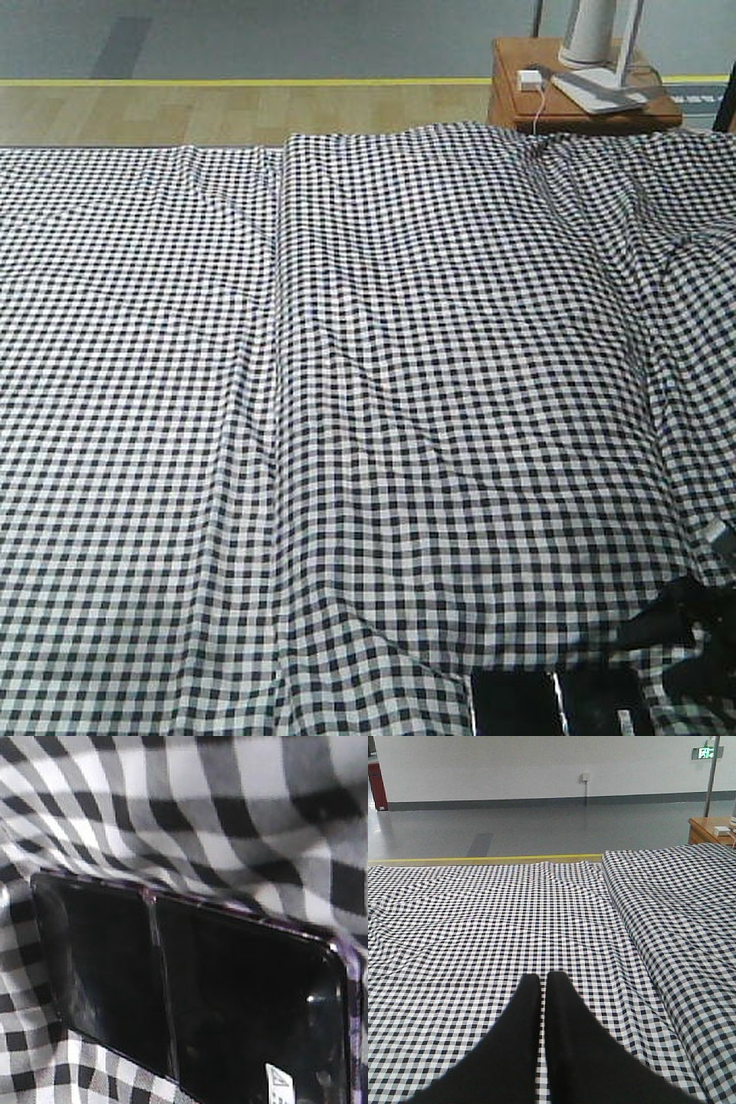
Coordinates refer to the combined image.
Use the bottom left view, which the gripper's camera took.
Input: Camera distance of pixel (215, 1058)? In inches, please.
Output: 7.0 in.
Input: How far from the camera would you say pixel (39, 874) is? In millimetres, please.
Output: 253 mm.
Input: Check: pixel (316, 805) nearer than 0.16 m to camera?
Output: Yes.
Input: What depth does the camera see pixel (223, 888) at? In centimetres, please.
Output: 14.7 cm.
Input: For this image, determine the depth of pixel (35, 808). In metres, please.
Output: 0.197 m.
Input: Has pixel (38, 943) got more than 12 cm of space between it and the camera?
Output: Yes.
